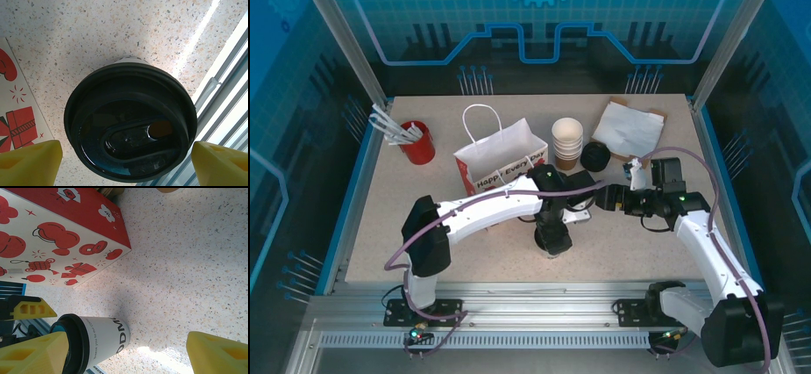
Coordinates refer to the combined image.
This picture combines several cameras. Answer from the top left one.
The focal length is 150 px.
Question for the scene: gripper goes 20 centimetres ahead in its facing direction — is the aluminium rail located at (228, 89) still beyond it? no
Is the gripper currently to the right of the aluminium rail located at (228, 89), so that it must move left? no
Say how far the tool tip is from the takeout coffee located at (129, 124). 1.7 centimetres
